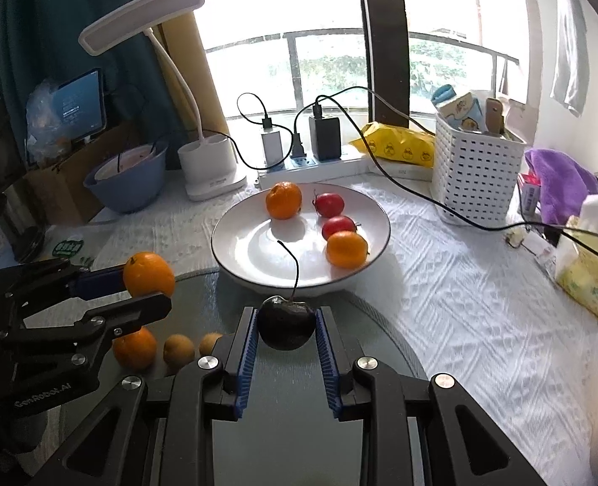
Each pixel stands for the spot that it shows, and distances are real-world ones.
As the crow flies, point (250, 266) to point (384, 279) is 128 mm.
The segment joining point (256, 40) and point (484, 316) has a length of 1848 mm.
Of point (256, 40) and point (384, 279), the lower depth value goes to point (384, 279).
